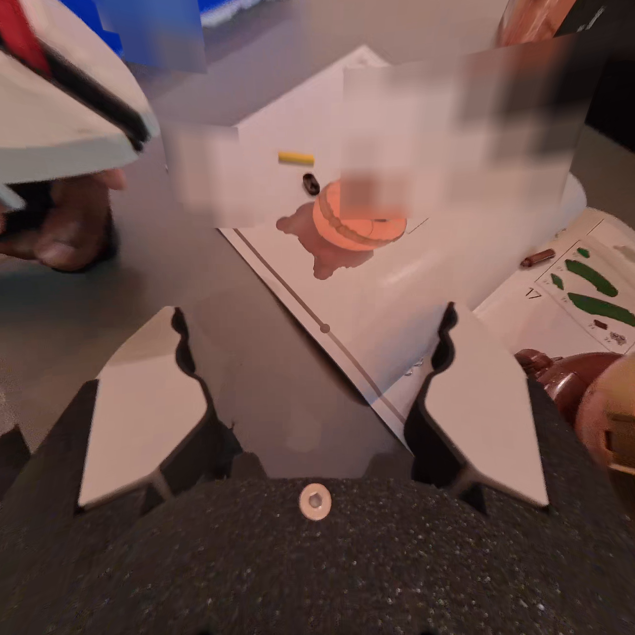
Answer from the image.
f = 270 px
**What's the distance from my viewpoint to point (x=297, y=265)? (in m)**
The depth is 0.154 meters.

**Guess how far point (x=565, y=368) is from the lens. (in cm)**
It's about 11.2 centimeters away.

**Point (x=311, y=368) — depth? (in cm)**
About 13.9 centimeters from the camera.

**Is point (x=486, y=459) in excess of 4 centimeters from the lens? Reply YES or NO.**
YES

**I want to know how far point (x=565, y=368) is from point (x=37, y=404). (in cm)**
Just about 25.1 centimeters.

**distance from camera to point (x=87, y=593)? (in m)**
It's about 0.039 meters away.

